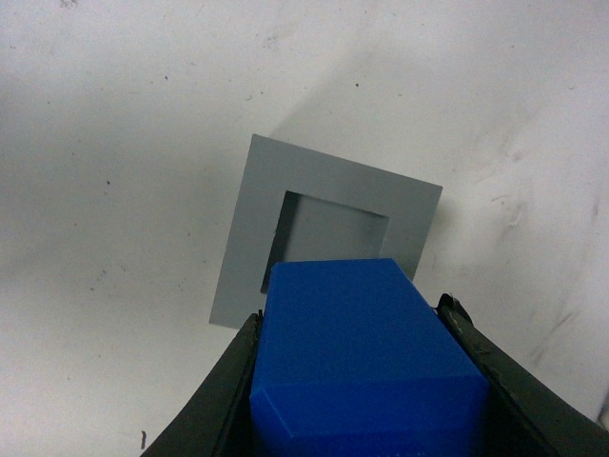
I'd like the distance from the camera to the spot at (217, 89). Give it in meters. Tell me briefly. The depth is 0.23 metres.
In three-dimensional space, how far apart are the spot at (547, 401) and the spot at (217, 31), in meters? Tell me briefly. The distance is about 0.24 metres.
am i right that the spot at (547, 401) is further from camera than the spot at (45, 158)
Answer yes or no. no
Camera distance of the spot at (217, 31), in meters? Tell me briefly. Maybe 0.23 metres.
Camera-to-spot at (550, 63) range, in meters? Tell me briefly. I'd say 0.25 metres.
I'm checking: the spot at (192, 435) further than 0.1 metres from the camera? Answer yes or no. no
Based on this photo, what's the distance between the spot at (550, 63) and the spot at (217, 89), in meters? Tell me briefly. It's about 0.22 metres.
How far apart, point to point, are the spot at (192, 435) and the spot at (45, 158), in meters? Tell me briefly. Approximately 0.24 metres.
